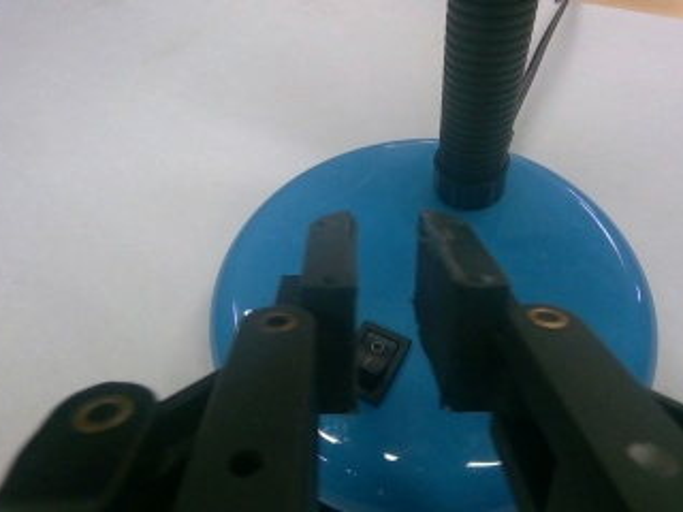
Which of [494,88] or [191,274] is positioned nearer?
[494,88]

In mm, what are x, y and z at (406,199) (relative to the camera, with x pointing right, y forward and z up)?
(23, 162, 20)

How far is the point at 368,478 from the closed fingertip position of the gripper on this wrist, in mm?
49

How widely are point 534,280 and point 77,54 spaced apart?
1.056 ft

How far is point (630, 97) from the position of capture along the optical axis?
221 millimetres

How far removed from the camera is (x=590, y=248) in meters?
0.143

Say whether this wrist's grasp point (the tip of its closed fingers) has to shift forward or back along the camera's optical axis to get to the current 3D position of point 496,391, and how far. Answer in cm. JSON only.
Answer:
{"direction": "back", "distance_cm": 3.4}

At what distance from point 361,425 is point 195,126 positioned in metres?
0.186

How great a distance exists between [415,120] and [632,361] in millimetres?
147

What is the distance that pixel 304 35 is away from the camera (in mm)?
289

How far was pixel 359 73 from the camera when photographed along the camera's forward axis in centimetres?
25.6

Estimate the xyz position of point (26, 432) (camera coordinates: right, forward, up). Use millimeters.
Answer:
(-103, 154, -58)

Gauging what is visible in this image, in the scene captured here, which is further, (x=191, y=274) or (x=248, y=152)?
(x=248, y=152)

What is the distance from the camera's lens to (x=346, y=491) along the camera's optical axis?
0.377 feet

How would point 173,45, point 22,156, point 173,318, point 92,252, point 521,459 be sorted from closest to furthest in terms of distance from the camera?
point 521,459 → point 173,318 → point 92,252 → point 22,156 → point 173,45

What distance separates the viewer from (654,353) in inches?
4.99

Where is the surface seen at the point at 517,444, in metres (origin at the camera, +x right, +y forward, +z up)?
(0.027, 0.071, -0.029)

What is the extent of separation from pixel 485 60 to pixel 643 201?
0.107 meters

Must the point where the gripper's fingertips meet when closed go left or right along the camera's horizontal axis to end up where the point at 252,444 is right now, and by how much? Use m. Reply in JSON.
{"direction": "left", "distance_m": 0.021}

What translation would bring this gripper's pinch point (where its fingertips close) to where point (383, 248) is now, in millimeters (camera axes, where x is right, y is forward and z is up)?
(2, 38, 9)

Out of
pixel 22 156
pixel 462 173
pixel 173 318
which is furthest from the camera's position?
pixel 22 156

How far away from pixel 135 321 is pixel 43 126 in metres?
0.156

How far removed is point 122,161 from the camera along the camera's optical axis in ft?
0.766

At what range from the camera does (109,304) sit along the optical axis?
18.1cm

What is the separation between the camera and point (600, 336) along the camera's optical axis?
0.416 feet

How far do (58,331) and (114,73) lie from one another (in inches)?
7.21
